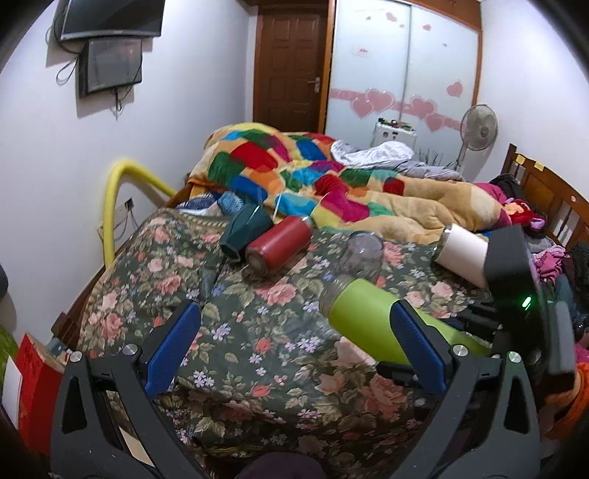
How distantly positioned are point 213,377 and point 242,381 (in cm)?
3.8

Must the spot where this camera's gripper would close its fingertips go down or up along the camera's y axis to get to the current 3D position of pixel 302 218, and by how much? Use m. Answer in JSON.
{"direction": "up", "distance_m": 0.069}

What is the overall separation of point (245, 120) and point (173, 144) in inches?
59.97

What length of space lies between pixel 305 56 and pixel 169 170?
80.58 inches

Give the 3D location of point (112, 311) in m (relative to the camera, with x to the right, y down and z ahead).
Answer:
(-0.365, 0.148, 0.326)

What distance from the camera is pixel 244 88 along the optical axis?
7.737 ft

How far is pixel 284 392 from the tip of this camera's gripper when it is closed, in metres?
0.175

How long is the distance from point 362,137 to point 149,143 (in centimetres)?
185.7

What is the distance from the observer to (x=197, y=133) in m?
1.703

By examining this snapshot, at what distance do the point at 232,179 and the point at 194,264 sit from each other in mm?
384

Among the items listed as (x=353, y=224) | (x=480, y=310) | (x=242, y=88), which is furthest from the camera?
(x=242, y=88)

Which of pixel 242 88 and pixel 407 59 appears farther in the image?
pixel 242 88

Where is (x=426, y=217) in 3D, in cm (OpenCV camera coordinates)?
(43.9, -6.8, 66.6)

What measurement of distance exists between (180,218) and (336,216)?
0.467 meters

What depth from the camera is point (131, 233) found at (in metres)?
1.168

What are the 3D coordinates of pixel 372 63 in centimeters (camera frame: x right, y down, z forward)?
(72.3, -161.6, 154.8)

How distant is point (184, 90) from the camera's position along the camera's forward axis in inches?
52.49

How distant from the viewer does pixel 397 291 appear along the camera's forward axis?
34.2cm

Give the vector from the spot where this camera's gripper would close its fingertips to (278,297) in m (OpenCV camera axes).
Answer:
(-0.024, 0.055, 0.203)

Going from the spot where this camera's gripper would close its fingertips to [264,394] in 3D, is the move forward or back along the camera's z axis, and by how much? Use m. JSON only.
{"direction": "forward", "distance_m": 0.089}

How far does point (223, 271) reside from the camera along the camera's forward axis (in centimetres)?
36.8

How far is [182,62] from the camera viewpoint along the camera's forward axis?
3.820ft

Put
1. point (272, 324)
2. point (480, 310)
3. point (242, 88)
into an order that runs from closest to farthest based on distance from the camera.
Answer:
point (480, 310) → point (272, 324) → point (242, 88)

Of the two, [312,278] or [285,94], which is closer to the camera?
[312,278]

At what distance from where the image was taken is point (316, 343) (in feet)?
0.904

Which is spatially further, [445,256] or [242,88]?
[242,88]

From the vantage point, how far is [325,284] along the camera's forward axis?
35.2 centimetres
